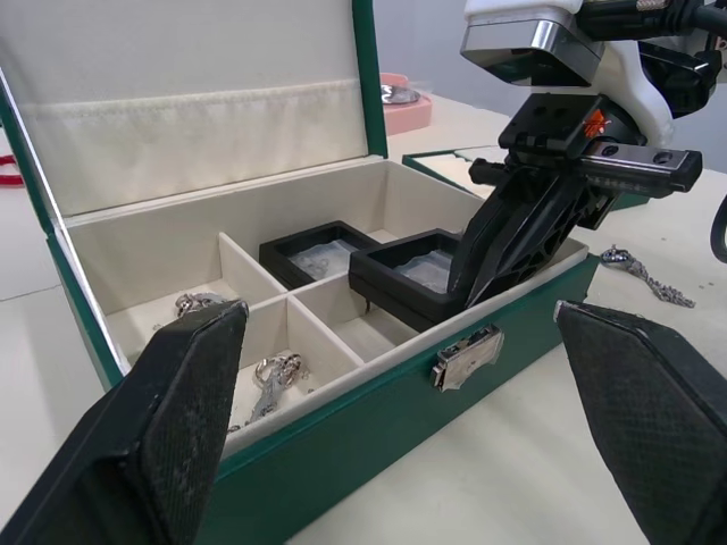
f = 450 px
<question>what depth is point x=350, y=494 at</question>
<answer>Its depth is about 16.8 cm.</answer>
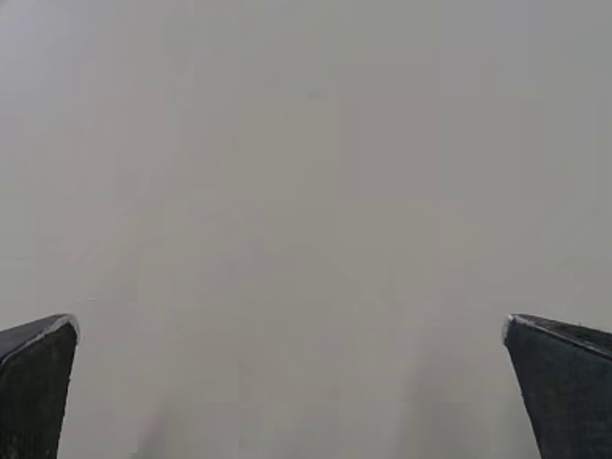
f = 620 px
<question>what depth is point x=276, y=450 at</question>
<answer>Its depth is about 11.9 cm.</answer>
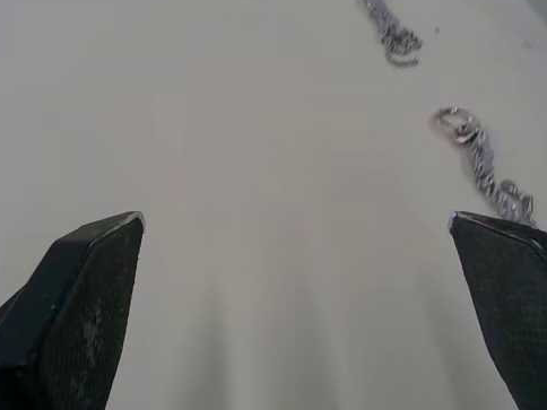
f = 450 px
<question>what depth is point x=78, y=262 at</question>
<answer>Its depth is about 6.9 cm.</answer>
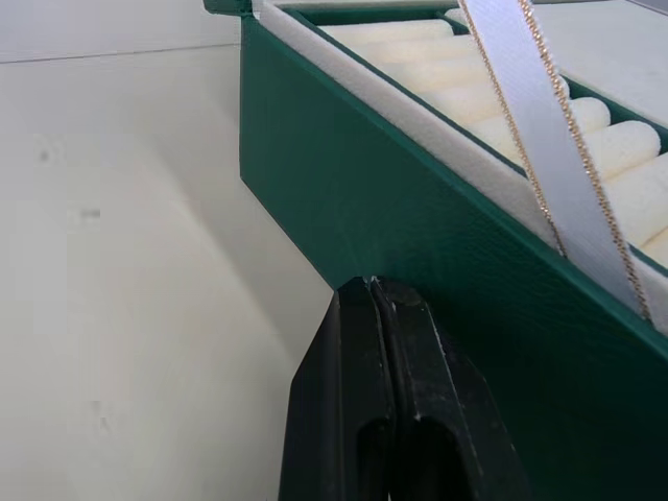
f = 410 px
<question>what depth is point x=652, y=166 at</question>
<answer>Its depth is about 11.6 cm.</answer>
